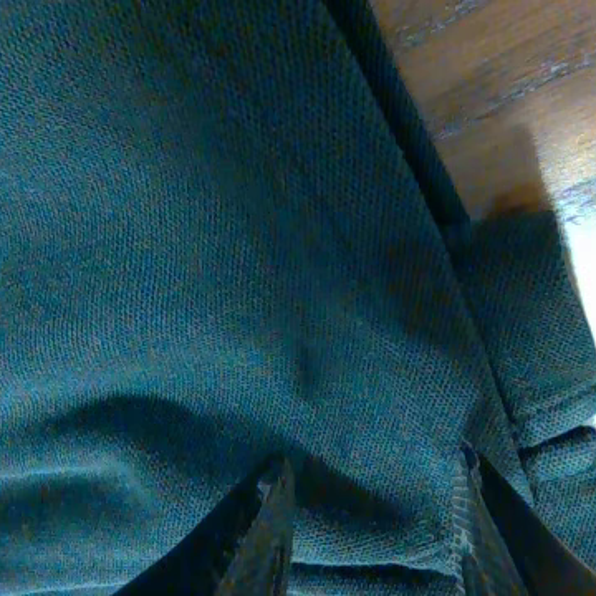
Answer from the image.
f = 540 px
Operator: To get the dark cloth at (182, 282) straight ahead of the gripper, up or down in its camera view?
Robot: Up
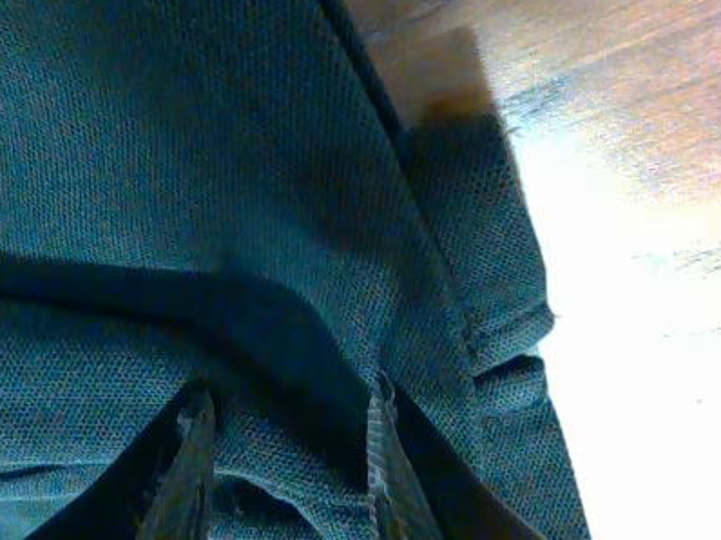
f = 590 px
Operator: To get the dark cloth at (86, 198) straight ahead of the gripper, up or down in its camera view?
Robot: Up
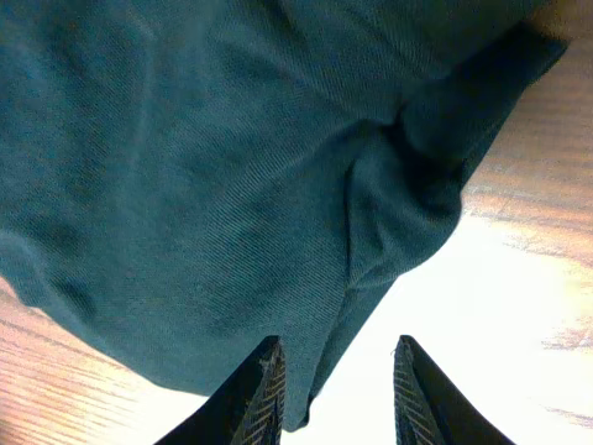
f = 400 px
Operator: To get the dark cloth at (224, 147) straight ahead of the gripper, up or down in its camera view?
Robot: Up
